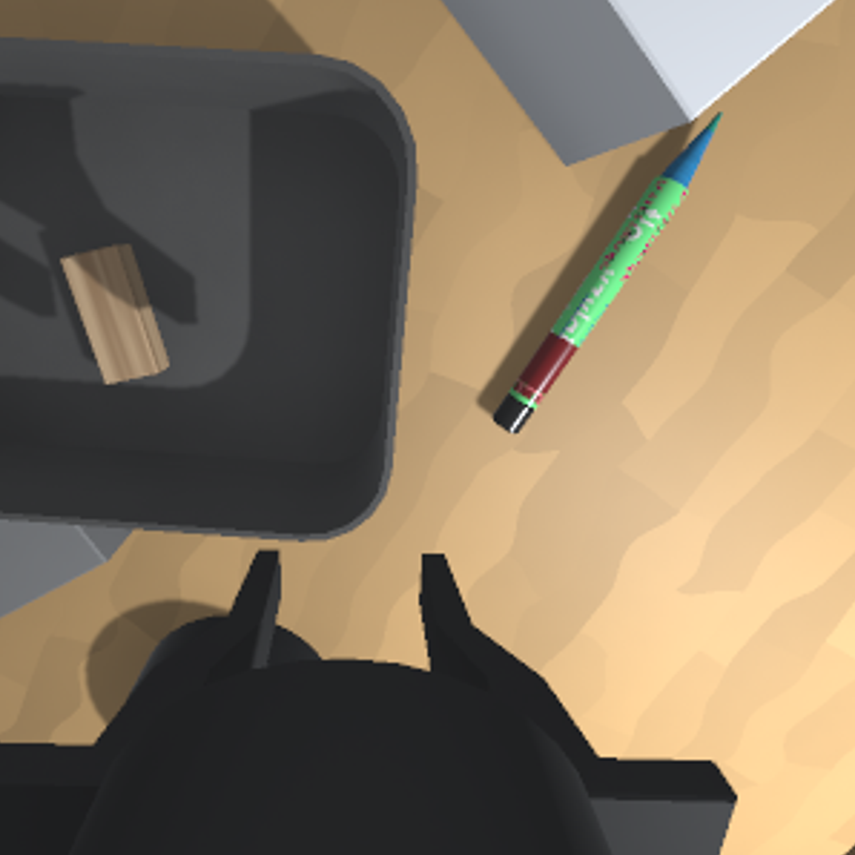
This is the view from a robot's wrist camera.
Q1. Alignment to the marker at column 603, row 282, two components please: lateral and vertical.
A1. In the wrist camera view, aligning the jaws with the marker at column 603, row 282 takes a move of 0.091 meters right and 0.069 meters up.

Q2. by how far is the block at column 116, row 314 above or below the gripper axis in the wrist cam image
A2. Viewed through the wrist-mounted camera, the block at column 116, row 314 is displaced vertically from the gripper's boresight by 0.057 meters up.

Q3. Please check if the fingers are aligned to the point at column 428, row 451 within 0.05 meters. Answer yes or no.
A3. Yes

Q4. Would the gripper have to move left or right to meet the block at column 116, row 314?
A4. The side of the gripper that the block at column 116, row 314 is on is the left.

